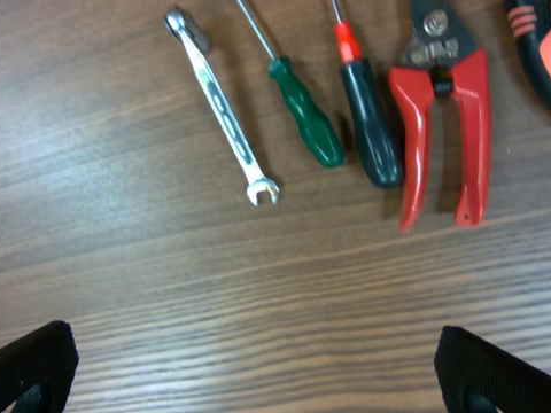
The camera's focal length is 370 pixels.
Is it an upward or downward move in the gripper's image to point at the green-handled screwdriver at (320, 139)? Return JSON.
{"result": "up"}

How much up-down offset separates the slim silver spanner at (183, 26) from the TCP's approach line in the tool frame in cm? Round it. Return JSON. Use signs: + is down.
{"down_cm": -8}

is the green-handled screwdriver at (320, 139) on the gripper's right side
Return JSON.
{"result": true}

